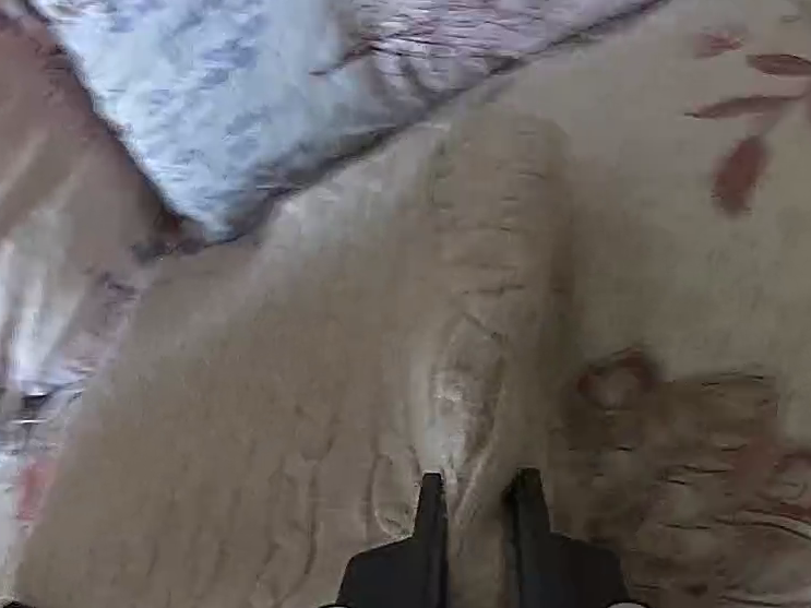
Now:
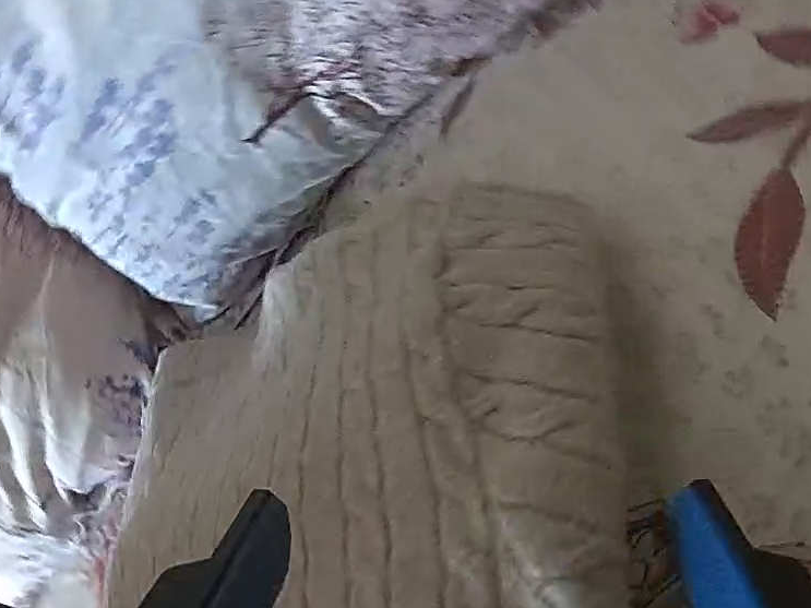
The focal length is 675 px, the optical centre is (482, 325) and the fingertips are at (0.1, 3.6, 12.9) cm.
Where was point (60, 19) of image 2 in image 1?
out of view
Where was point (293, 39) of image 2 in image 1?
out of view
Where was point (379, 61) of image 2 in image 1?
[447, 34]
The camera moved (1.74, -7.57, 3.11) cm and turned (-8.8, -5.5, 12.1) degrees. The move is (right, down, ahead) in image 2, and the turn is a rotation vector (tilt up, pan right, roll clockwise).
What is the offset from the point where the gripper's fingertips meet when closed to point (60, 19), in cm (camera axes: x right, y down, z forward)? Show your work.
Same point in image 1: out of view, so can't triangulate
Depth ~ 20.6 cm
Right of the camera ~ -16.5 cm
Down from the camera ~ -12.0 cm
From the fingertips = (right, down, depth) - fingertips = (-16.5, -12.0, 20.6) - (0.1, 3.6, 12.9) = (-16.6, -15.6, 7.7) cm
Between the fingers? no
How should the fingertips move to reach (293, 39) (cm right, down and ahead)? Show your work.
Same point in image 1: out of view, so can't triangulate
Depth ~ 23.2 cm
Right of the camera ~ -7.2 cm
Down from the camera ~ -10.8 cm
From the fingertips = (right, down, depth) - fingertips = (-7.2, -10.8, 23.2) - (0.1, 3.6, 12.9) = (-7.3, -14.4, 10.3) cm
Between the fingers? no
